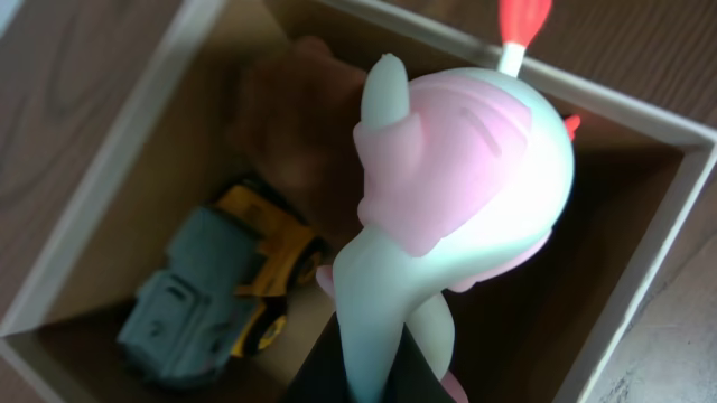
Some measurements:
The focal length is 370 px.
From the camera's viewpoint, the closer of the spot at pixel <646, 43> and the spot at pixel <421, 355> is the spot at pixel <421, 355>.
The camera's distance to the spot at pixel <625, 52> is greater than its distance to the spot at pixel <629, 263> by 0.103 m.
The real-world distance between the spot at pixel <421, 355> and the spot at pixel <625, 52> is approximately 0.223 m.
